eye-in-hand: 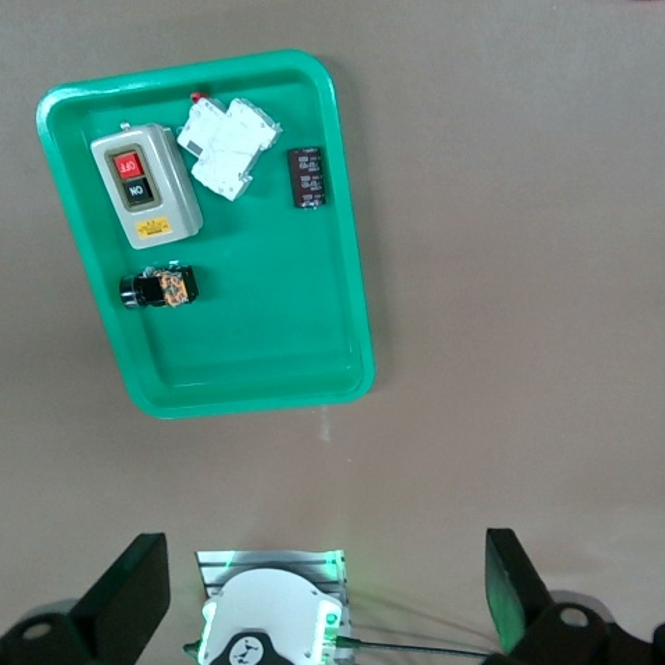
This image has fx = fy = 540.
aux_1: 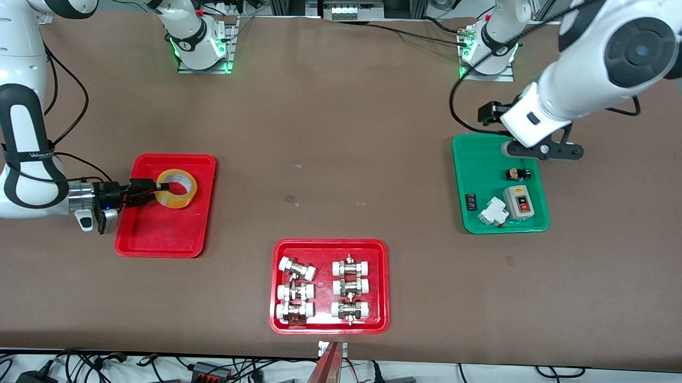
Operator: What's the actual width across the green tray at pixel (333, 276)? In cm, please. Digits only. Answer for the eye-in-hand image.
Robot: 26.3
